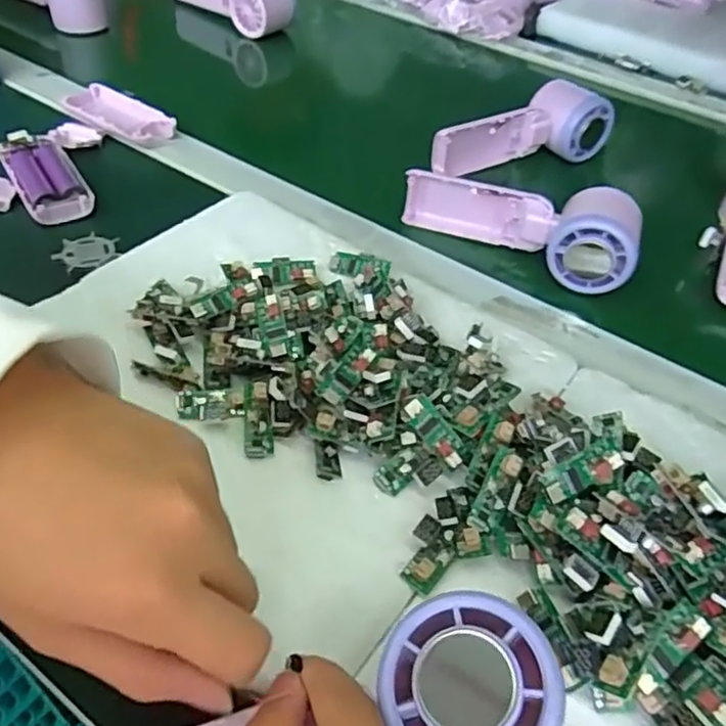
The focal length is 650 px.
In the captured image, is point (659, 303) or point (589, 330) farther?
point (659, 303)

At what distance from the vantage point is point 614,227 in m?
0.414

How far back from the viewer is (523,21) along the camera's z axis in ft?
2.523

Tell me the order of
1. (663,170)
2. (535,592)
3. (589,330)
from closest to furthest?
(535,592) → (589,330) → (663,170)

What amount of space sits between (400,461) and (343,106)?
1.450 m

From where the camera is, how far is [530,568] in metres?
0.278

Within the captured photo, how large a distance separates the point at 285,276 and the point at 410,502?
170 millimetres

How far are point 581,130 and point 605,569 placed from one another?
41.1 cm

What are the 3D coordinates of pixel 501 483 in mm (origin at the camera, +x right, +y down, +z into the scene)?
(62, 53, 291)

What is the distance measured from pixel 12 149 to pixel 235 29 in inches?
14.61

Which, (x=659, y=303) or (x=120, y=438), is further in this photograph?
(x=659, y=303)

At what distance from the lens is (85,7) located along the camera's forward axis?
671 millimetres

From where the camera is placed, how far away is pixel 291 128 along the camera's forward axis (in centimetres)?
159.8

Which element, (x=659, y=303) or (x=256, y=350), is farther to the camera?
(x=659, y=303)

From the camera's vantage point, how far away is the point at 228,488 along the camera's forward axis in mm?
307

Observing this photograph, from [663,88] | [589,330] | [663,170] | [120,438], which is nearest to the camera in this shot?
[120,438]

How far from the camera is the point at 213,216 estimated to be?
45.2 cm

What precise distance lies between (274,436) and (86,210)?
251 mm

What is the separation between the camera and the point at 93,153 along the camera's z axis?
52.7 cm

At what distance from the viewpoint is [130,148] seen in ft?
1.755

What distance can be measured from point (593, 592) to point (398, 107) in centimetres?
153.8

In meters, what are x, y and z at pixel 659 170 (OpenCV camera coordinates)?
(0.363, -0.236, 0.801)

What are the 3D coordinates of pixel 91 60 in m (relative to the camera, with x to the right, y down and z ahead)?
(-0.315, -0.350, 0.758)
